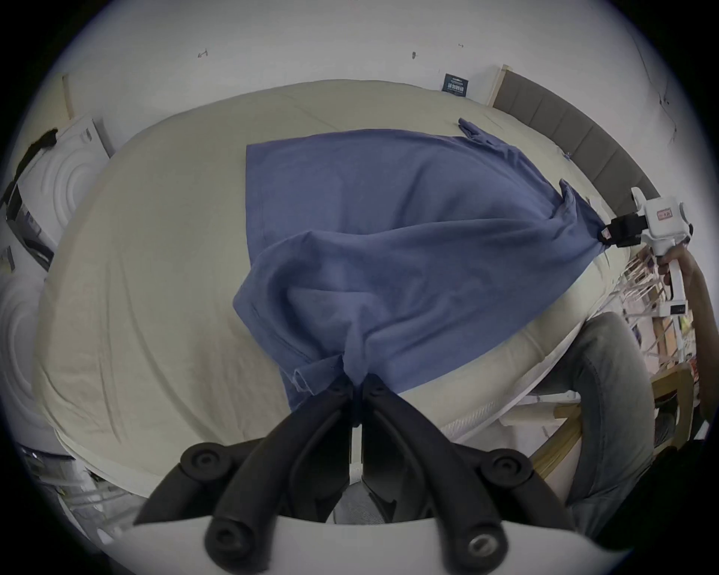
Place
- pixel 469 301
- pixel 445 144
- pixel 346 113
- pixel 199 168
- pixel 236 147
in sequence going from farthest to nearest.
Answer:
pixel 346 113
pixel 445 144
pixel 236 147
pixel 199 168
pixel 469 301

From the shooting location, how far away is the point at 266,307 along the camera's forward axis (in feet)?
0.41

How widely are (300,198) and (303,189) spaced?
0.01m

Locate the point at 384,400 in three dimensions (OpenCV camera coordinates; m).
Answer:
(0.010, 0.046, 0.079)

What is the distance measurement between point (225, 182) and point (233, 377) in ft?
0.77

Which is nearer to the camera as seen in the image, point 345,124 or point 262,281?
point 262,281

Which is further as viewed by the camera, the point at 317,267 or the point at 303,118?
the point at 303,118

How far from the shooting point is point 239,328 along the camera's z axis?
14.3cm

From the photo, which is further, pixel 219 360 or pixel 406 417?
pixel 219 360

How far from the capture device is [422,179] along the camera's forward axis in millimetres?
240

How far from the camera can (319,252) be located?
0.15m

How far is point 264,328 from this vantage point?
0.414 feet

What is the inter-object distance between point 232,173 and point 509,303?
1.202ft

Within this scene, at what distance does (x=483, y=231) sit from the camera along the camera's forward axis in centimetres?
20.1

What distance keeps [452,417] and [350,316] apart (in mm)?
119

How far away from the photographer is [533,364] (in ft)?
0.54

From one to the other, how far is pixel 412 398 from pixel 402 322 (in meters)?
0.06

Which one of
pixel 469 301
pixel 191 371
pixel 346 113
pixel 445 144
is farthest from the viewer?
pixel 346 113

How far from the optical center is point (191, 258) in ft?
0.54

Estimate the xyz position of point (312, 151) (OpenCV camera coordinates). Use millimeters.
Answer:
(-66, -191, 252)

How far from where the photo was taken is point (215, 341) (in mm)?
136

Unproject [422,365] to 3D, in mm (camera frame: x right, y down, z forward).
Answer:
(45, 56, 143)
